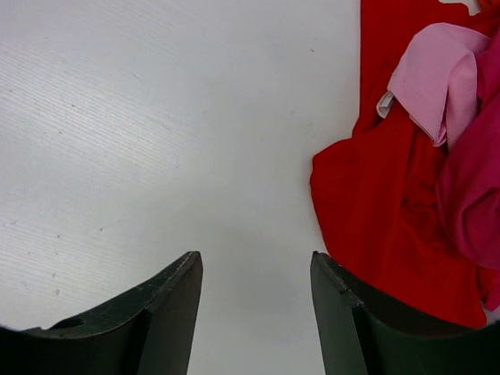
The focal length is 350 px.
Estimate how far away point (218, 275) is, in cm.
34.7
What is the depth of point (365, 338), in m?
0.073
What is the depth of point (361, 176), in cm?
32.9
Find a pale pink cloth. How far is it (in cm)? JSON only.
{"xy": [432, 83], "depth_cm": 29.5}
